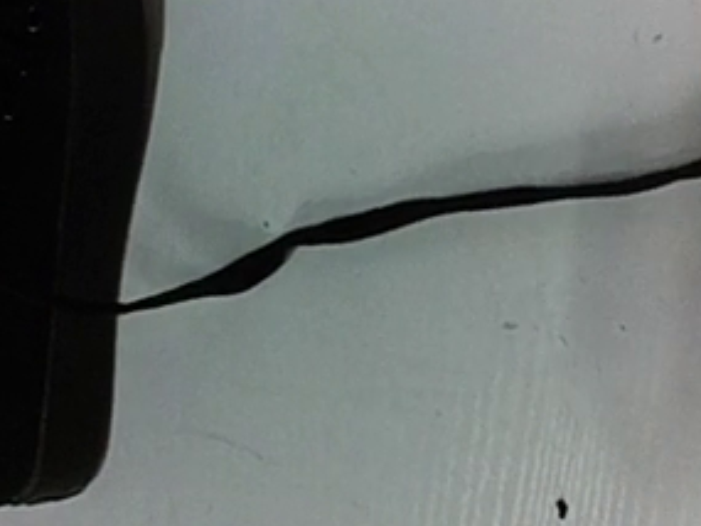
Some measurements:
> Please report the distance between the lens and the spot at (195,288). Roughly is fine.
0.28 m
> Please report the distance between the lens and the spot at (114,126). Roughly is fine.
0.28 m
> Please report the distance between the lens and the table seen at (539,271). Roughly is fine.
0.20 m
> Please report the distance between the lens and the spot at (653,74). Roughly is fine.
0.18 m
